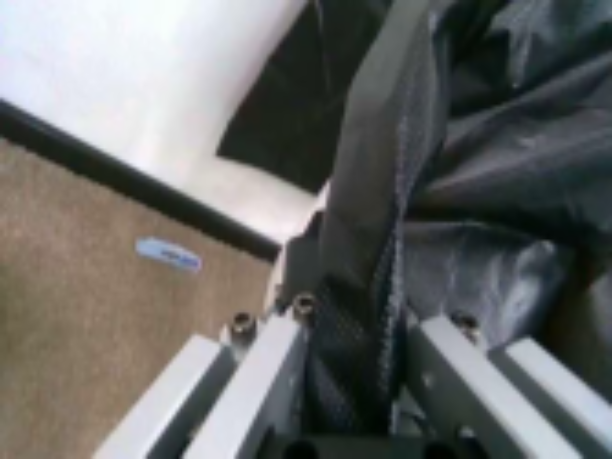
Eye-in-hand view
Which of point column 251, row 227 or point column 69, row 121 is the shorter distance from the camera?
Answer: Point column 69, row 121
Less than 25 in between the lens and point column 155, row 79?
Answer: Yes
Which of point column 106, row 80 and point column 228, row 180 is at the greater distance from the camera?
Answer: Point column 228, row 180
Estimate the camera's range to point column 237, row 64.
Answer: About 14.1 in
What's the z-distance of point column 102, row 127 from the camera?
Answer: About 16.0 in
